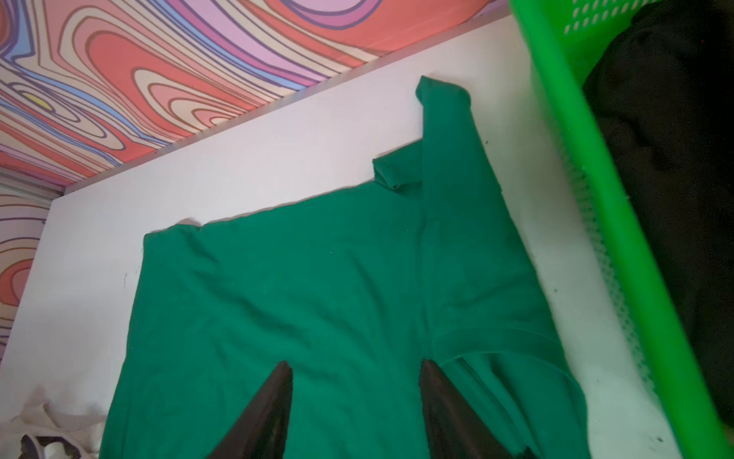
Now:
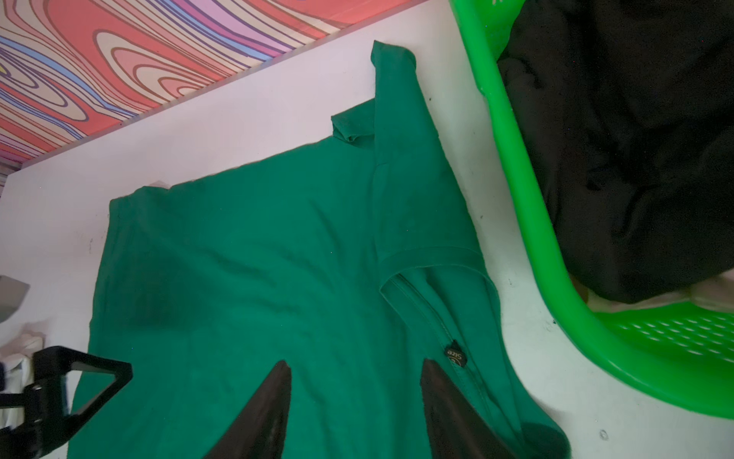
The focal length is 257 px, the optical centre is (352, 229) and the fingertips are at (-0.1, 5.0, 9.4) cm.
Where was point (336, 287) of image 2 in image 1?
[380, 359]
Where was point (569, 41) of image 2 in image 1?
[693, 98]
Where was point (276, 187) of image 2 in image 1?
[312, 234]
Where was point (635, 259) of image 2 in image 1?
out of view
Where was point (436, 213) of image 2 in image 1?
[501, 287]
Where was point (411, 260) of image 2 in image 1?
[471, 342]
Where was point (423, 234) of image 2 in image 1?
[485, 311]
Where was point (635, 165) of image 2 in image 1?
out of view
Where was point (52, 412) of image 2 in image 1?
out of view
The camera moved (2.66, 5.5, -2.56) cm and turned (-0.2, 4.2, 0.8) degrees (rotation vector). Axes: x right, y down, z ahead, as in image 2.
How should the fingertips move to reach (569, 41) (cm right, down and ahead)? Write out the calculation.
Same point in image 1: (693, 98)
Lens distortion: small
With the camera's turn undone = (693, 98) rotated by (0.2, -4.2, -0.8) degrees = (644, 104)
Shift in x = 644 - 569 = 75 px
Pixels from centre = 644 - 352 = 292 px
Depth = (focal length * move right - pixels from centre * move ahead) / shift = (257 * 2.66 - 292 * (-2.56)) / 75 = (683.62 - (-747.52)) / 75 = 1431.14 / 75 = 19.1 cm
Right of the camera ~ 16.2 cm
Down from the camera ~ -13.1 cm
From the fingertips = (right, down, depth) - fingertips = (16.2, -13.1, 19.1) - (-0.1, 5.0, 9.4) = (16.3, -18.1, 9.7) cm
Would closing now pinch that exact spot? no
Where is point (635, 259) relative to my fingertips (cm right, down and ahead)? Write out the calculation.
Same point in image 1: out of view, so can't triangulate
Depth by eye ~ 17.1 cm
Right of the camera ~ 18.9 cm
Down from the camera ~ 1.8 cm
From the fingertips = (right, down, depth) - fingertips = (18.9, 1.8, 17.1) - (-0.1, 5.0, 9.4) = (19.0, -3.2, 7.7) cm
Would closing now pinch that exact spot? no
